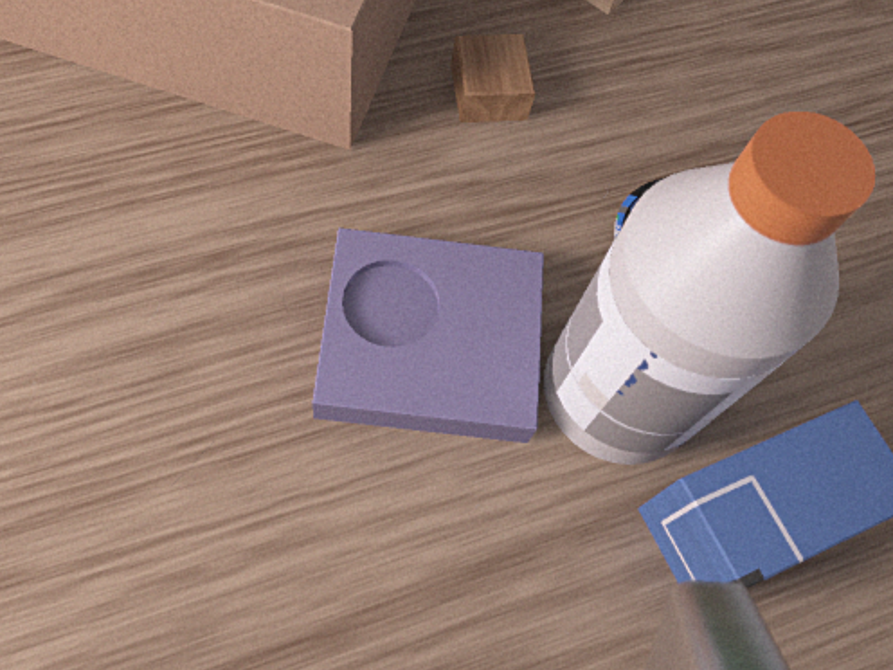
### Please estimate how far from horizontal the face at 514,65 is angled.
0°

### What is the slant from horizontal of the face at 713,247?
58°

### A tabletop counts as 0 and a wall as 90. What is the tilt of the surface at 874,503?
0°

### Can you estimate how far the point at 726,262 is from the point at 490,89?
0.181 metres

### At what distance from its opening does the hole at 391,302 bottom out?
0.004 metres

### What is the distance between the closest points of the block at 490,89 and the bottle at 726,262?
0.102 metres

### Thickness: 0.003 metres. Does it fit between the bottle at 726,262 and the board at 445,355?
Yes

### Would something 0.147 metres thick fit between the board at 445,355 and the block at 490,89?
No

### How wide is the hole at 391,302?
0.038 metres

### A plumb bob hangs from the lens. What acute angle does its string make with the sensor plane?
64°

